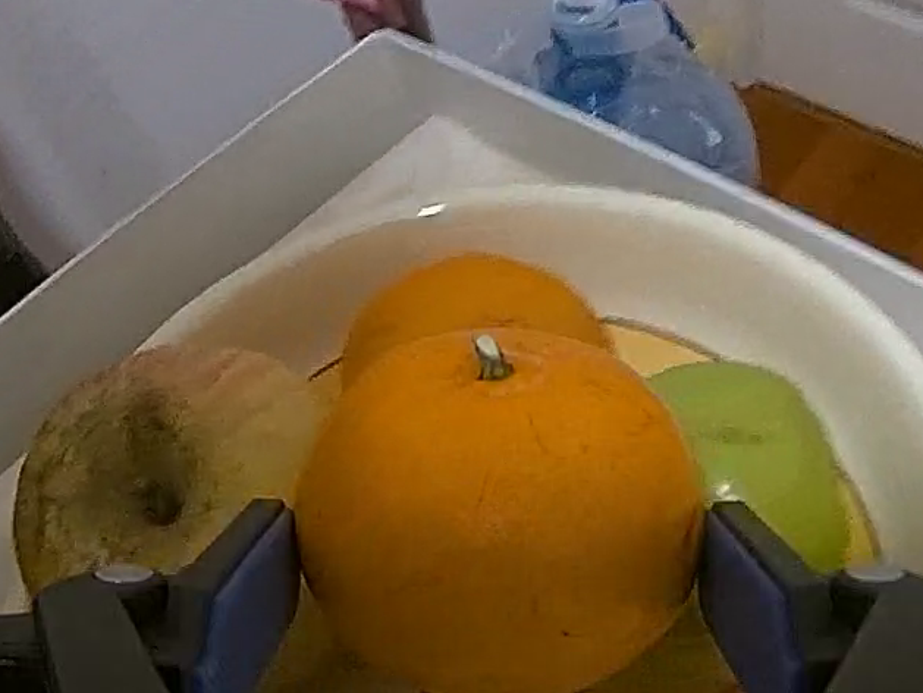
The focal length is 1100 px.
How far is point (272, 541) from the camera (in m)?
0.124
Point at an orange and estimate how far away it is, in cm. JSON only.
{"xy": [495, 496], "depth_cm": 12.1}
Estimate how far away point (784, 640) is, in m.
0.097
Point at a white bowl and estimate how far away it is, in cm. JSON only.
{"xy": [659, 265], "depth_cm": 25.6}
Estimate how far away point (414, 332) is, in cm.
21.9
